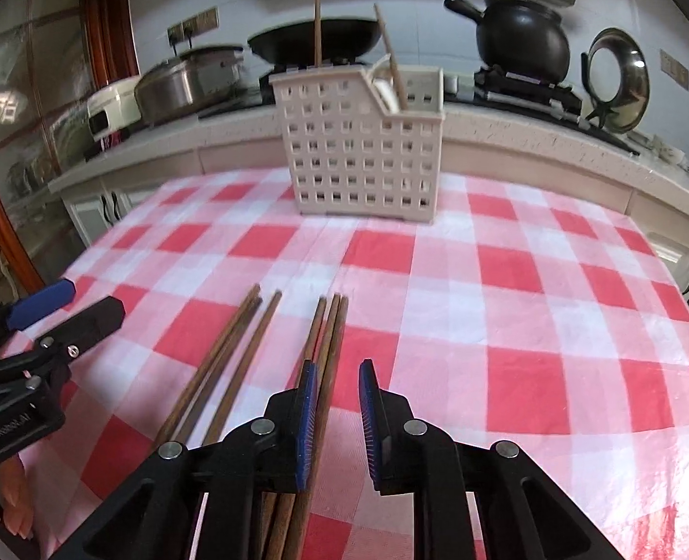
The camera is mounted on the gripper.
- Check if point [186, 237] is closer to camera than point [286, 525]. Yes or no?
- no
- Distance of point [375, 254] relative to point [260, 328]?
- about 4.4 inches
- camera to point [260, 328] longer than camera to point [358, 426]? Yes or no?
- yes
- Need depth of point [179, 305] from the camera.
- about 8.6 inches
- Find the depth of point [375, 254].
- about 9.8 inches
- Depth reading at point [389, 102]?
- about 9.9 inches
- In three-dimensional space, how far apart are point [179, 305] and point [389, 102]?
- about 10.4 inches
